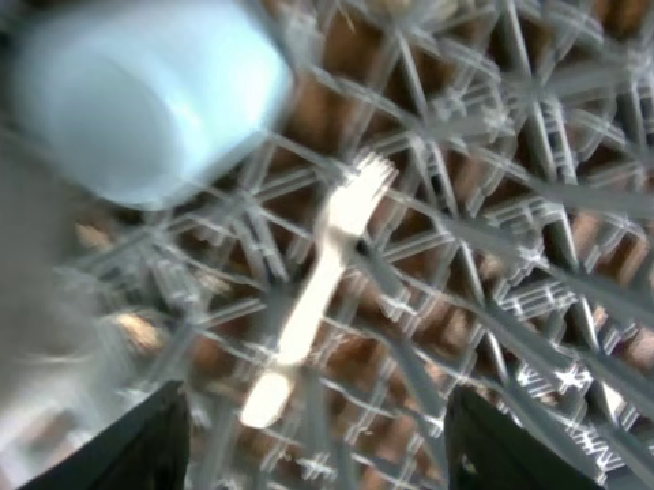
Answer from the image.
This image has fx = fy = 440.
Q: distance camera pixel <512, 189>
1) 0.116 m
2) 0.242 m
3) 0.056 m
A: 2) 0.242 m
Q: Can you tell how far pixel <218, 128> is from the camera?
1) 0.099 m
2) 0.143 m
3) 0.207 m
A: 2) 0.143 m
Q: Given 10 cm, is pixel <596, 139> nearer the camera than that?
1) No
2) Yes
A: 1) No
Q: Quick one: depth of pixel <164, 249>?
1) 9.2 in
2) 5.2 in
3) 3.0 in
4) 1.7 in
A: 1) 9.2 in
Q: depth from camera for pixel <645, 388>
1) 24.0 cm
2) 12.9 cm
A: 1) 24.0 cm
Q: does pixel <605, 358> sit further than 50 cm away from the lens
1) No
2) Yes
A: 1) No
